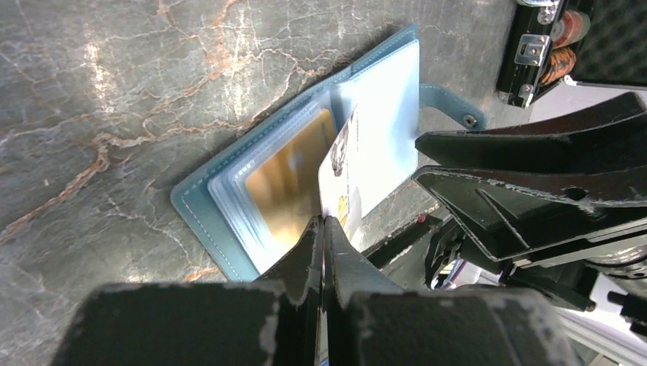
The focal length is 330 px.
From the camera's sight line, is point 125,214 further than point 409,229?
No

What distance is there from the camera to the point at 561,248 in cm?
19.2

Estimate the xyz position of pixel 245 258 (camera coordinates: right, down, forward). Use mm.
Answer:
(-38, 33, 150)

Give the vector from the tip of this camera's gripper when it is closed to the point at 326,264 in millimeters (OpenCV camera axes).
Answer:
(1, 4, -56)

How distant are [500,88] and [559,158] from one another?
0.632 feet

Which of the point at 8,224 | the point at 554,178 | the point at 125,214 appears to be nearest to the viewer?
the point at 8,224

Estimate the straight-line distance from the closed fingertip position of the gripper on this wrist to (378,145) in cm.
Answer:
6.5

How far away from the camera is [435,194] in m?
0.20

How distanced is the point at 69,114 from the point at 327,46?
0.10 metres

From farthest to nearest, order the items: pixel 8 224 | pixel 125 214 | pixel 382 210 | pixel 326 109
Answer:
1. pixel 382 210
2. pixel 326 109
3. pixel 125 214
4. pixel 8 224

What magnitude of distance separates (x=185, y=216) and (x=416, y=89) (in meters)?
0.15

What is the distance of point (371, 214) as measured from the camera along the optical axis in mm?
243

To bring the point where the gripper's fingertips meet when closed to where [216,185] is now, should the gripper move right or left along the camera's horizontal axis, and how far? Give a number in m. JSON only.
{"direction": "left", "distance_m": 0.040}

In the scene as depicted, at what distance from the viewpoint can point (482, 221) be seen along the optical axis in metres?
0.21

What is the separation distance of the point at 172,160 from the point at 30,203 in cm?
3.9

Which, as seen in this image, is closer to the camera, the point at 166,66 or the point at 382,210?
the point at 166,66

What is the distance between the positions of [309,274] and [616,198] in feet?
0.52

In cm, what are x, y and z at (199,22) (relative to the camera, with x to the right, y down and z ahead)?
(-4.1, -5.2, 10.5)

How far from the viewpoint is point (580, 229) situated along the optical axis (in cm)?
17.5

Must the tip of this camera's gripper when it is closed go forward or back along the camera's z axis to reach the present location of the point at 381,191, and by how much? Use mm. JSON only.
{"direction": "forward", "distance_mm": 63}

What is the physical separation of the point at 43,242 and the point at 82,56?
0.175 feet

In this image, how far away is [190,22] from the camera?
103mm

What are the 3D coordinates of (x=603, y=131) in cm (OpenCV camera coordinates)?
(15.2, -2.9, 18.1)

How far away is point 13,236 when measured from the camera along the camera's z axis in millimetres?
88

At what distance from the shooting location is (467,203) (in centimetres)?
20.1

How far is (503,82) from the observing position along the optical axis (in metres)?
0.36
